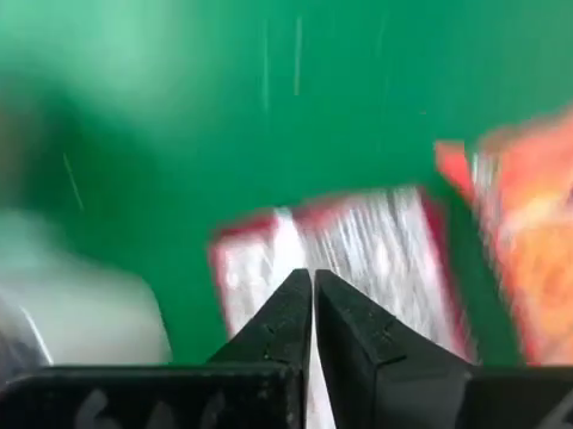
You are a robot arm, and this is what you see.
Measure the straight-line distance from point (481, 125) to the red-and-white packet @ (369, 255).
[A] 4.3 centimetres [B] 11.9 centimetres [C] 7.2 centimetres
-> C
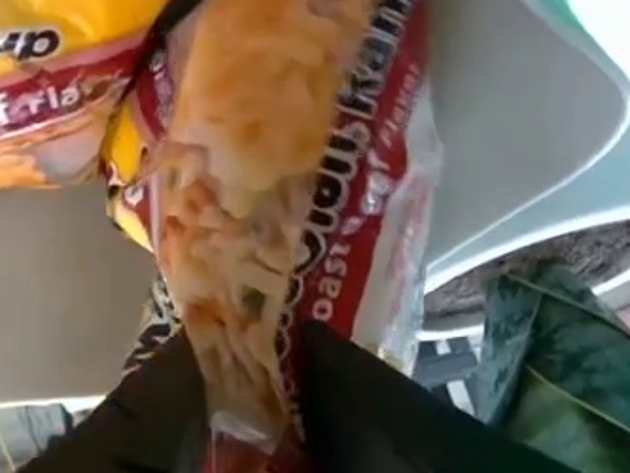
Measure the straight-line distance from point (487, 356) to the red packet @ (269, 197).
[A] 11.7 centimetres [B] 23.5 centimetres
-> A
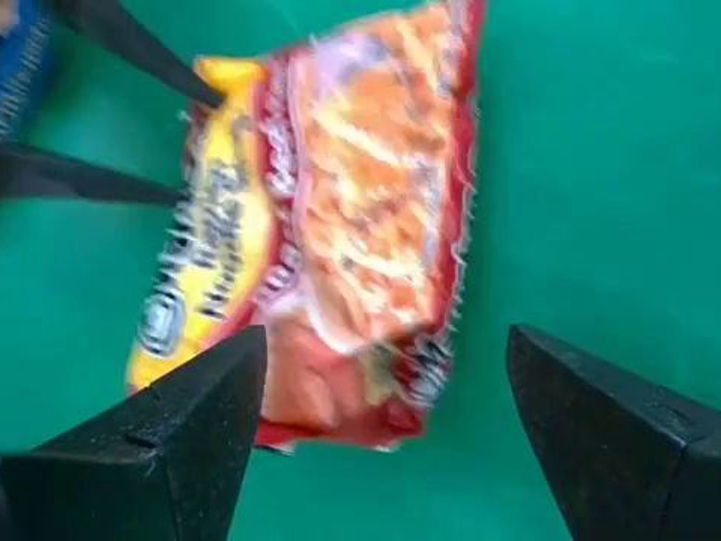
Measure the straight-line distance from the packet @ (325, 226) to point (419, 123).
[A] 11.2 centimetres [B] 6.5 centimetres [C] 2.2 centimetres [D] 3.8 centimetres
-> D
